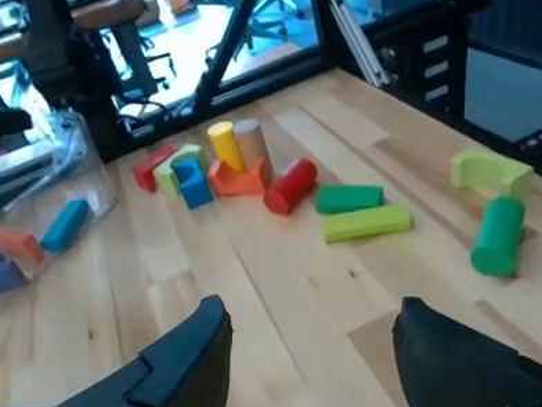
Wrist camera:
Query: Is the gripper's aim off the red cylinder seen at <295, 184> by no more than 2 centimeters?
Result: no
Query: How far am I from the green cylinder seen at <497, 244>, measured at the fingertips? Give it in cm.
Result: 26
Query: how far away is the red cylinder seen at <295, 184> from the camera in this shot
Give it in cm.
Result: 45
